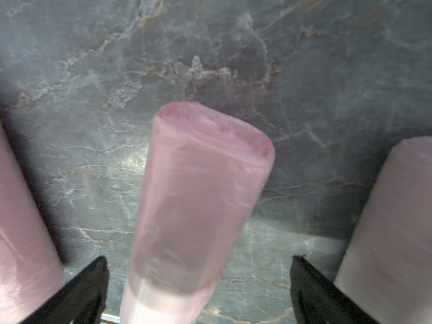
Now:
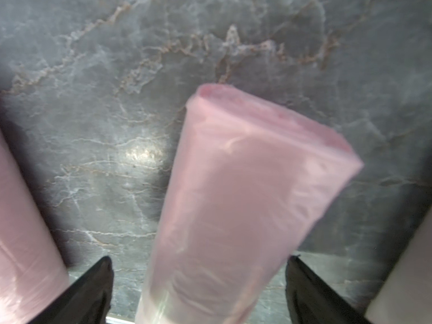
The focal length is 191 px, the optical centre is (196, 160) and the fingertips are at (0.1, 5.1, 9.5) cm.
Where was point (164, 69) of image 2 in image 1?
[143, 88]
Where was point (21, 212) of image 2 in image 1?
[23, 209]
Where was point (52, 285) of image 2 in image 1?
[48, 277]
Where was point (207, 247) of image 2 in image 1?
[173, 240]
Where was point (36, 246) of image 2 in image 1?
[35, 240]
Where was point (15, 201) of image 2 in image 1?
[17, 200]
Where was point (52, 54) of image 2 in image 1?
[52, 76]
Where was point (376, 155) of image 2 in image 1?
[320, 160]
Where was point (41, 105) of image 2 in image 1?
[42, 117]
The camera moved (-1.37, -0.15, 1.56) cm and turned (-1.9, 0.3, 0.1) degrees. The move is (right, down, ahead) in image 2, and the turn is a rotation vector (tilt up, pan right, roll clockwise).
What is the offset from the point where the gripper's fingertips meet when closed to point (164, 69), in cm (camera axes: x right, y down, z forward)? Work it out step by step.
Match in image 1: (143, 88)
Lens distortion: small
Without the rotation = (143, 88) rotated by (1.9, -0.3, -0.1) degrees = (141, 81)
Disparity in x = 141 - 164 = -23 px
Pixels from centre = 141 - 196 = -55 px
Depth = (focal length · move right - pixels from centre · move ahead) / disparity = (191 · (-1.37) - (-55) · 1.56) / (-23) = (-261.67 - (-85.8)) / (-23) = -175.87 / (-23) = 7.6 cm
Right of the camera ≈ -1.3 cm
Down from the camera ≈ -3.4 cm
Offset = (right, down, depth) - fingertips = (-1.3, -3.4, 7.6) - (0.1, 5.1, 9.5) = (-1.4, -8.5, -1.9) cm
Would the fingertips close on that exact spot? no
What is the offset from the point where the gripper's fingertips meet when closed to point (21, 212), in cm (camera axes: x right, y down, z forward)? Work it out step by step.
Match in image 1: (23, 209)
Lens distortion: small
Without the rotation = (23, 209) rotated by (1.9, -0.3, -0.1) degrees = (23, 203)
Disparity in y = 203 - 212 = -9 px, too small to triangulate
Depth by eye ≈ 10.3 cm
Right of the camera ≈ -9.5 cm
Down from the camera ≈ 2.6 cm
Offset = (right, down, depth) - fingertips = (-9.5, 2.6, 10.3) - (0.1, 5.1, 9.5) = (-9.6, -2.5, 0.8) cm
Would the fingertips close on that exact spot? no
